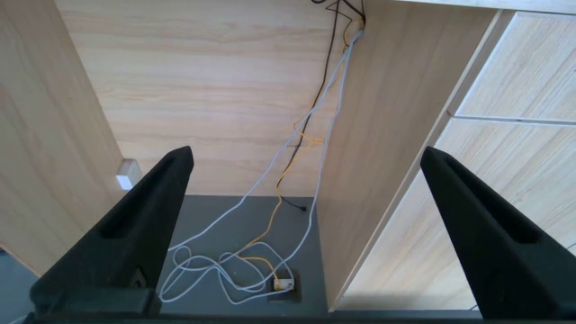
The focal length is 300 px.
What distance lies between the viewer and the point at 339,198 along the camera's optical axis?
2.878 feet

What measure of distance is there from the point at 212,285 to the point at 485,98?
929 millimetres

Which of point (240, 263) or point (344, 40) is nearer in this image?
point (344, 40)

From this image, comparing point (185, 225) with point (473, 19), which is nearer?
point (473, 19)

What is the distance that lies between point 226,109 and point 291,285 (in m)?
0.610

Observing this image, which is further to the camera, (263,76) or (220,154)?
(220,154)

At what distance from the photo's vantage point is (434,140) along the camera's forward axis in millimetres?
423

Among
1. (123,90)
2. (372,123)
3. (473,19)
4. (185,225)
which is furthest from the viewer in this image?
(185,225)

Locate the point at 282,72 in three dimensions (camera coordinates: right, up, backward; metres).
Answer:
(-0.016, 0.274, -0.841)

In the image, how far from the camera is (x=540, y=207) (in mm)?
522

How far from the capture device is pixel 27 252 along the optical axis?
26.42 inches

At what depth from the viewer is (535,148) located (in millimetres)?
416

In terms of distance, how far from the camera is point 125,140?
1012 millimetres

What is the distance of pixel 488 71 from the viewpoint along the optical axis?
0.335 metres

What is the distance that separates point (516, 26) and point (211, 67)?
70.0 cm

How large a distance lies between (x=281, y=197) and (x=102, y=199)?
617mm

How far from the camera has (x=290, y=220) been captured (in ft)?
3.817

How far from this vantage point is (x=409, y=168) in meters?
0.495

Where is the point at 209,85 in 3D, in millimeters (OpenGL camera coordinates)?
(-227, 245, -870)

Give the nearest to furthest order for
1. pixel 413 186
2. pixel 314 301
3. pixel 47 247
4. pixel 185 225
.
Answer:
pixel 413 186 < pixel 47 247 < pixel 314 301 < pixel 185 225

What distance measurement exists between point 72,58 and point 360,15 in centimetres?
73.0

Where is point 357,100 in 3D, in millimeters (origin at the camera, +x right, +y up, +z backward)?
(170, 172, -737)

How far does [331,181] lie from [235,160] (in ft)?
1.163
